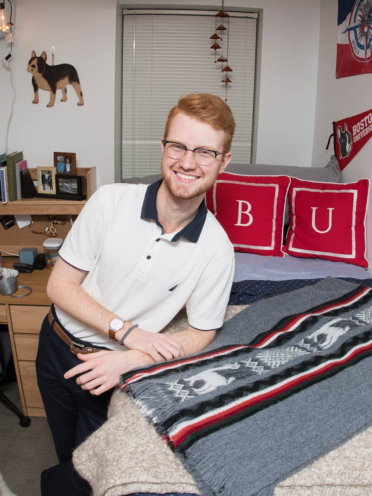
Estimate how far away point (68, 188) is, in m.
2.86
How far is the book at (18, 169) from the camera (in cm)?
284.8
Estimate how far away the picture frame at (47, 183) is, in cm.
289.6
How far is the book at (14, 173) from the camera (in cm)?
279.7
